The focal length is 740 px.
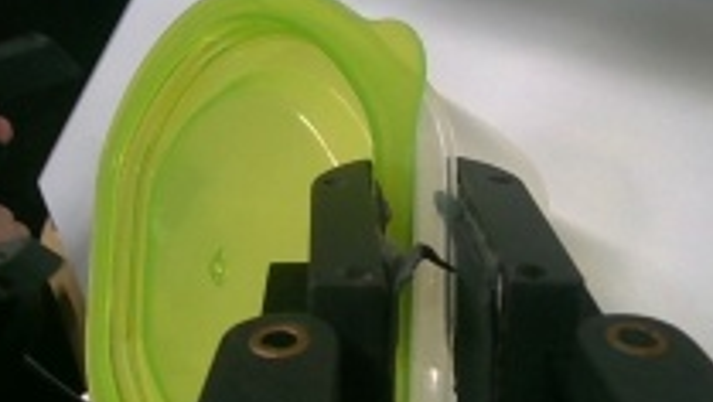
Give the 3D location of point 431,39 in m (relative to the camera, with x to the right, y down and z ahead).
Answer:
(0.025, -0.055, 0.250)

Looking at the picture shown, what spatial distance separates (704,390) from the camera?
6.8 centimetres

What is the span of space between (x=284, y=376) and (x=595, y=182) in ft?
0.434

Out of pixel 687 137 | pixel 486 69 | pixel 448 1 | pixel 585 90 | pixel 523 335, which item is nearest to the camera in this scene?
pixel 523 335

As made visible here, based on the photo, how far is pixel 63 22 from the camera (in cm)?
115.3

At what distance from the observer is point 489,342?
0.277 feet

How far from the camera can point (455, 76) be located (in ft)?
0.774

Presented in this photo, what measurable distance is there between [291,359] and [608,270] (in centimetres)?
11.9

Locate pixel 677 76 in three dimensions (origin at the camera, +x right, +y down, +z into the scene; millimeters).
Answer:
(77, -30, 177)

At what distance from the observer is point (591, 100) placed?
194 mm

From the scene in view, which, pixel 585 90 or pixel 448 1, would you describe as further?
pixel 448 1

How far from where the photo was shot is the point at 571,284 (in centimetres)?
8.2

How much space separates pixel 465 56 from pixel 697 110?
0.082 m

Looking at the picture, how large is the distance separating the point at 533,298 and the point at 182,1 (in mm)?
391

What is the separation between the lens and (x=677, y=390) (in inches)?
2.66

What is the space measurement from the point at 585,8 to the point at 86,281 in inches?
11.96

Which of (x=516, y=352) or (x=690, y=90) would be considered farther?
(x=690, y=90)

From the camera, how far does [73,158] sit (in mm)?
476

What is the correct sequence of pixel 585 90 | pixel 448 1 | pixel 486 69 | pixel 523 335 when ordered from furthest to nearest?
pixel 448 1
pixel 486 69
pixel 585 90
pixel 523 335

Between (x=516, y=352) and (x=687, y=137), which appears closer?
(x=516, y=352)

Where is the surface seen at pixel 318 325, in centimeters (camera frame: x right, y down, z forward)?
(-0.4, 1.3, 8.1)

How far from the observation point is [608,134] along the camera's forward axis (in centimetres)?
18.6

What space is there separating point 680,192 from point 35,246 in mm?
216
